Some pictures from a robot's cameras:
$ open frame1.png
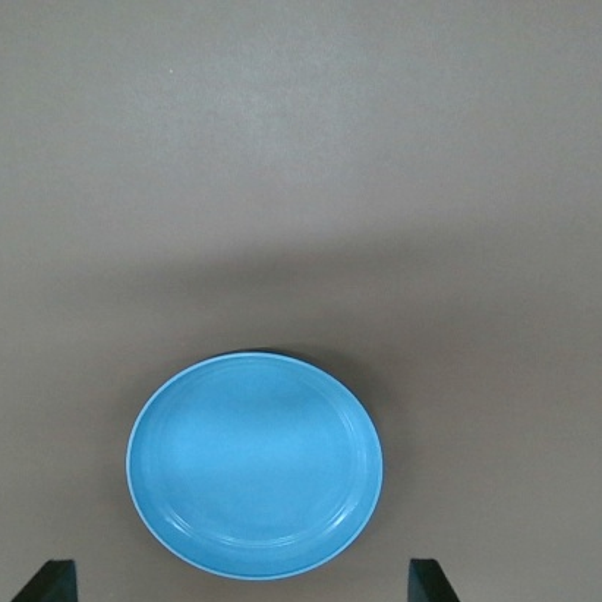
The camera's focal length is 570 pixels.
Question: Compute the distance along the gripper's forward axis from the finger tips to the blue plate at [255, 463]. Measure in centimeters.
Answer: About 29.0cm.

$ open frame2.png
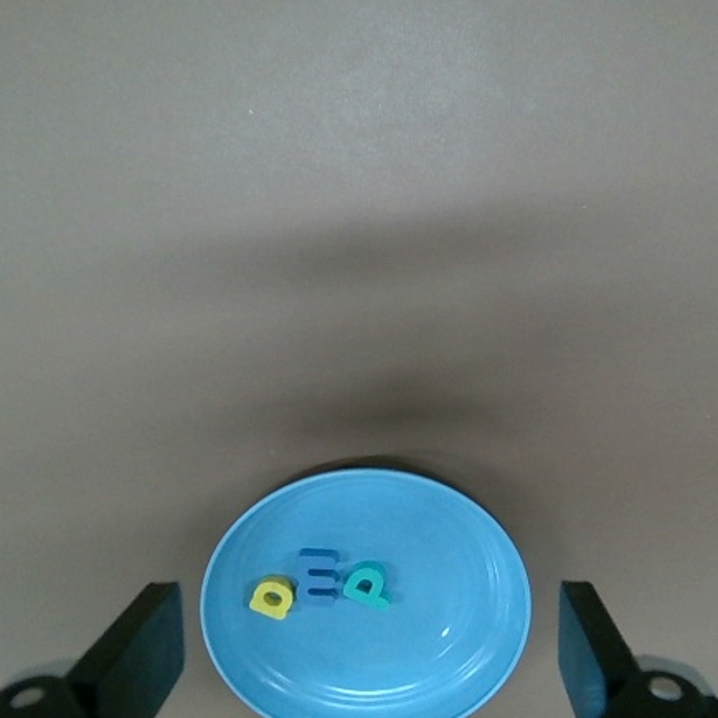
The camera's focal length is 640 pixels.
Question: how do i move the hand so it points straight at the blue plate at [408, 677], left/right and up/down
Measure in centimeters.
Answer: Right 0.7cm and down 17.2cm.

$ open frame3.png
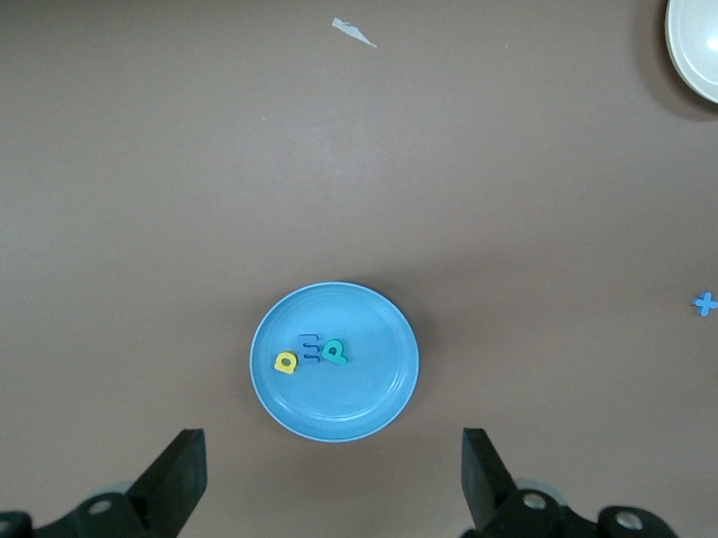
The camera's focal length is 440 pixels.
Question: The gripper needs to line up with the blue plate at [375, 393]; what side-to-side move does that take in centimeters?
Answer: Right 2.5cm.

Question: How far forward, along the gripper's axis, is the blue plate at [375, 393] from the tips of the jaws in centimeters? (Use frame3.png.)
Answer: About 36.0cm.

